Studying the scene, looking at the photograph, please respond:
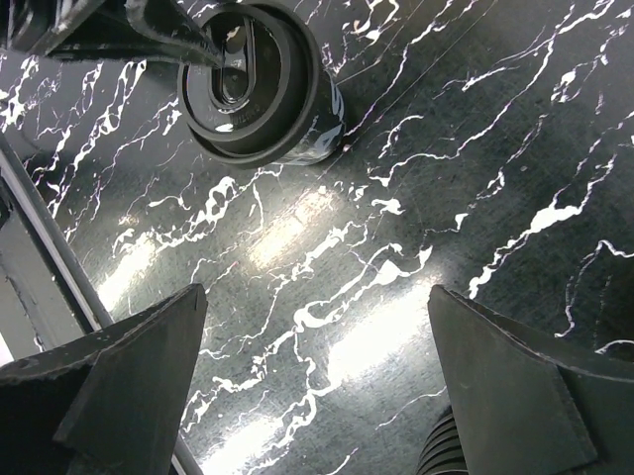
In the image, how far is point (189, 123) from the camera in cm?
20.9

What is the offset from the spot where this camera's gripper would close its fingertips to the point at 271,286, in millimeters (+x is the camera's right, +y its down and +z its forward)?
(-38, 17, 170)

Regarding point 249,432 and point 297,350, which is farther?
point 249,432

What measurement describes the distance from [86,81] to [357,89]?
0.301 m

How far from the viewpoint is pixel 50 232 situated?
433 mm

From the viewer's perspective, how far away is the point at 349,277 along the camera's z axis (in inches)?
11.49

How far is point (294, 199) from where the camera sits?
30.9cm

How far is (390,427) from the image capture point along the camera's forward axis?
0.925ft

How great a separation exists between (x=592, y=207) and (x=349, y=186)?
0.510 feet

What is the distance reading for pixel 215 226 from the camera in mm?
340

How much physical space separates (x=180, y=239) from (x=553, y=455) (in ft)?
1.101

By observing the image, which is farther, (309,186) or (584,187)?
(309,186)

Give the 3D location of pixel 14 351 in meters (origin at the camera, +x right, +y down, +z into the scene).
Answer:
(-0.363, 0.131, 0.454)

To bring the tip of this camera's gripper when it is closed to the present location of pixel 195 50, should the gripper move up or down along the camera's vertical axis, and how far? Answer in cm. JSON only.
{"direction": "up", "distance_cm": 10.8}

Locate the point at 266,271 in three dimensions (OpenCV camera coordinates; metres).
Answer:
(-0.044, 0.025, 0.320)

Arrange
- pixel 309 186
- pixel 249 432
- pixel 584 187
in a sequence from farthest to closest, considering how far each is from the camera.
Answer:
pixel 249 432, pixel 309 186, pixel 584 187

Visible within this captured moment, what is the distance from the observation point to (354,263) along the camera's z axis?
29.0 centimetres

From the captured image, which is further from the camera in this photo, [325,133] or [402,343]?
[402,343]

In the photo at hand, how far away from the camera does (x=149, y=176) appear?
1.216 feet

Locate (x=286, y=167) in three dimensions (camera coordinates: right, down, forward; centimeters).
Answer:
(-2.7, -5.9, 31.1)

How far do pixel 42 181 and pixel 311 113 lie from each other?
1.274 ft

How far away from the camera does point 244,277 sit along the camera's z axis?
33.0 centimetres

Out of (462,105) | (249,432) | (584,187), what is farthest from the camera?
(249,432)

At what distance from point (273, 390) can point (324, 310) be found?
8.4 cm

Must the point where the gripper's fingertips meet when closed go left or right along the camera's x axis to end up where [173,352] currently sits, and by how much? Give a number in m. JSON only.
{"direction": "left", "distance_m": 0.042}

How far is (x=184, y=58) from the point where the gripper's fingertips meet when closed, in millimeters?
131

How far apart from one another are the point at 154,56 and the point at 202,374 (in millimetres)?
269
